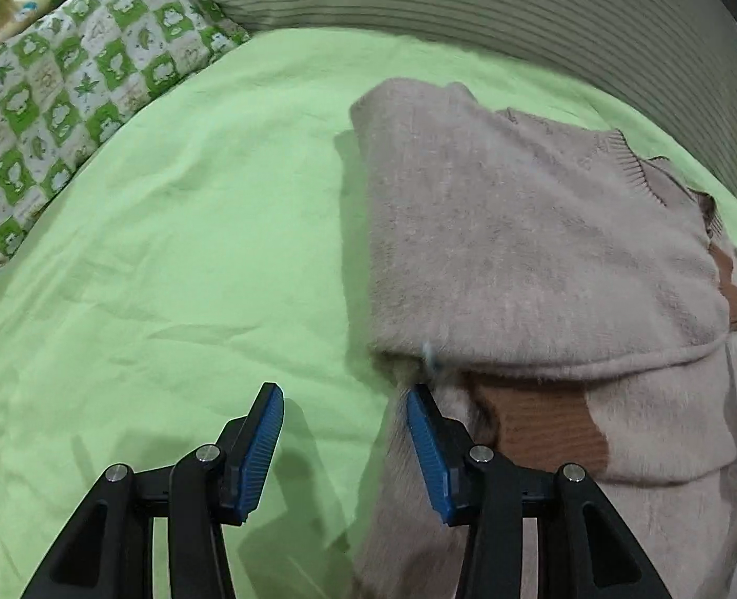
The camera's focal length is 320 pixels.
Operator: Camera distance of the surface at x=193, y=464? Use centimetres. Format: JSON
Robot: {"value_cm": 6.4}
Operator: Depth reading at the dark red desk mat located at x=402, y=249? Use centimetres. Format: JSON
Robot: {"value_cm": null}
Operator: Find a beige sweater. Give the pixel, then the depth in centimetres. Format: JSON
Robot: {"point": [525, 228], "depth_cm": 13.6}
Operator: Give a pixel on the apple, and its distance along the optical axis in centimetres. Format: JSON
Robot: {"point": null, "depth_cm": null}
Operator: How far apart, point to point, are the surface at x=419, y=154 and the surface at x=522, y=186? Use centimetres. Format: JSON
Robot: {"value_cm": 5.8}
